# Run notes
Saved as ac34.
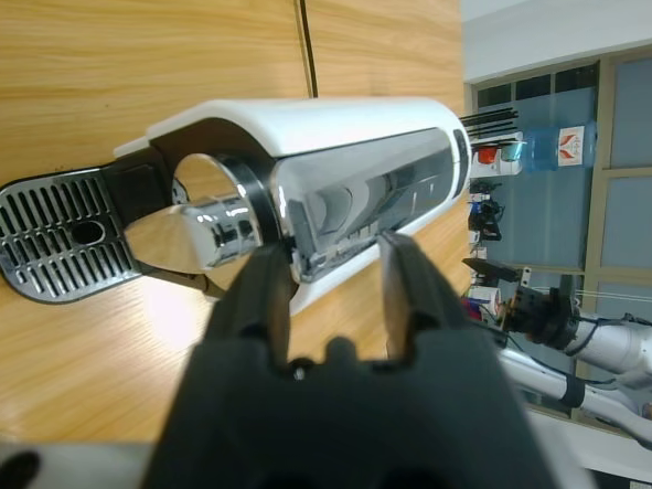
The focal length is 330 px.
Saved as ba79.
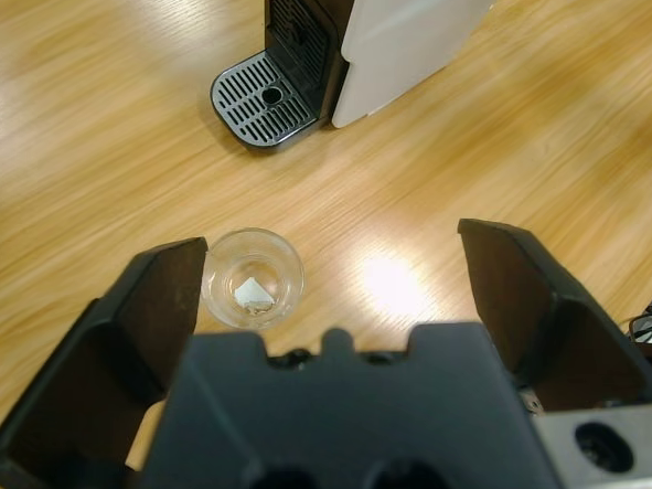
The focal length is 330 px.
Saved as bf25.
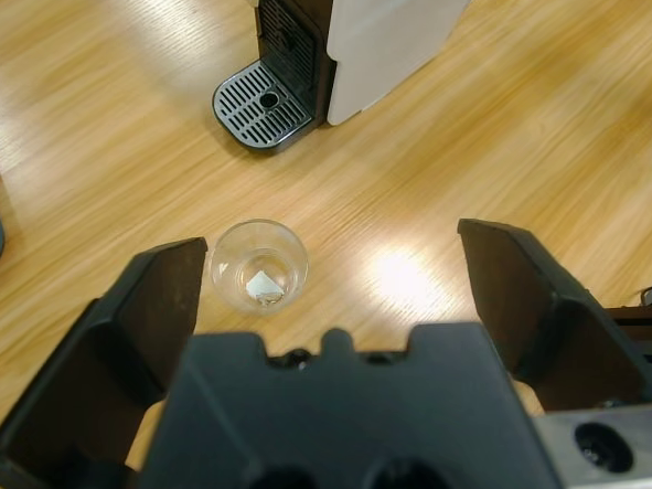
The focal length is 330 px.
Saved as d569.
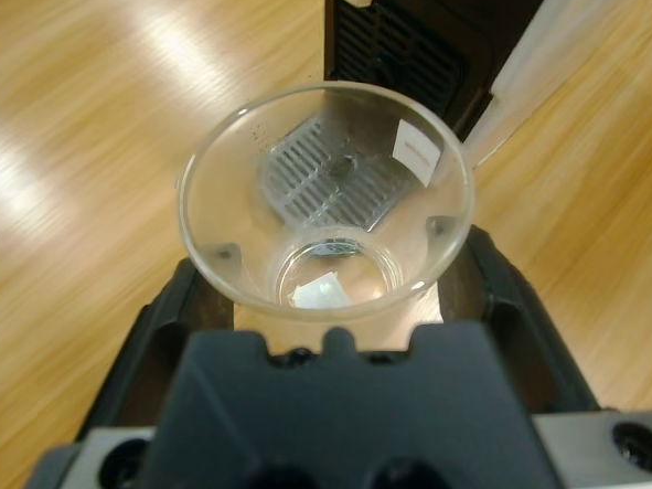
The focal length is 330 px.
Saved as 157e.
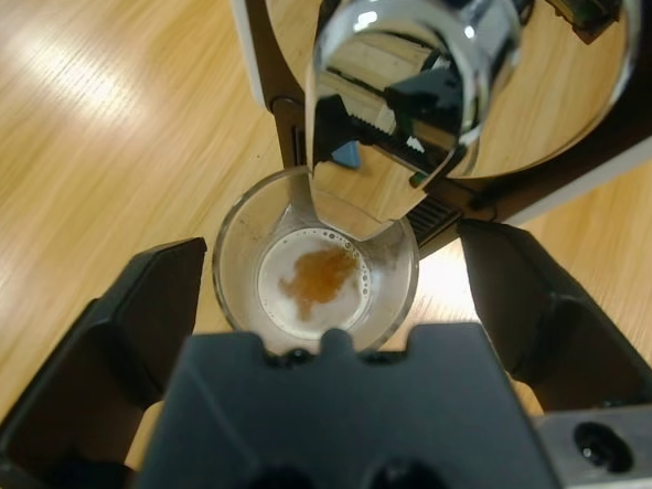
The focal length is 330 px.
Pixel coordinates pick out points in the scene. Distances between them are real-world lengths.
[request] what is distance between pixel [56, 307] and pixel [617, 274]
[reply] 0.382 m
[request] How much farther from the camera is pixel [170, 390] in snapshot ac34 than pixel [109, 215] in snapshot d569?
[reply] 0.083 m
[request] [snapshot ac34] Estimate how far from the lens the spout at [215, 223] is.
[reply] 0.129 m
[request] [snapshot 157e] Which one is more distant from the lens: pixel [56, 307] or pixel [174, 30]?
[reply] pixel [174, 30]
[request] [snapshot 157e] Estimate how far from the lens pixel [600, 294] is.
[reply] 0.228 m
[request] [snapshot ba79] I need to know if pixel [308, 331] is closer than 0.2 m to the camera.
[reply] nope
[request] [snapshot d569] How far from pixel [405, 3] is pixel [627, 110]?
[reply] 0.257 m
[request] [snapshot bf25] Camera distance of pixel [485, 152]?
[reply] 0.386 m
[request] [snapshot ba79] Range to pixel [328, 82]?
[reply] 0.271 m
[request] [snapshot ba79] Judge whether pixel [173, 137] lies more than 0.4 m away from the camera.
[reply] nope
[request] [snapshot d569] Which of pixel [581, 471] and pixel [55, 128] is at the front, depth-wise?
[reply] pixel [581, 471]
